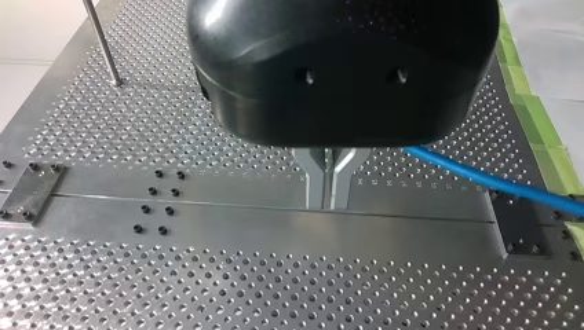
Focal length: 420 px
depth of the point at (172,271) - 0.483 m
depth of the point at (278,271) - 0.484 m
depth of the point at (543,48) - 0.806 m
